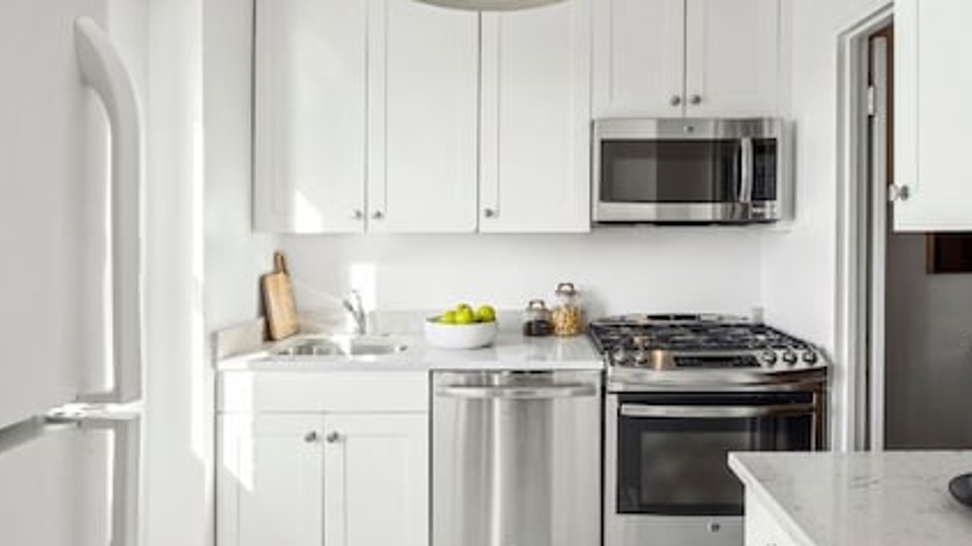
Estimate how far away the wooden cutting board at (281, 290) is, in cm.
297.7
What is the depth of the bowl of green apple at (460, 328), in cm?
279.9
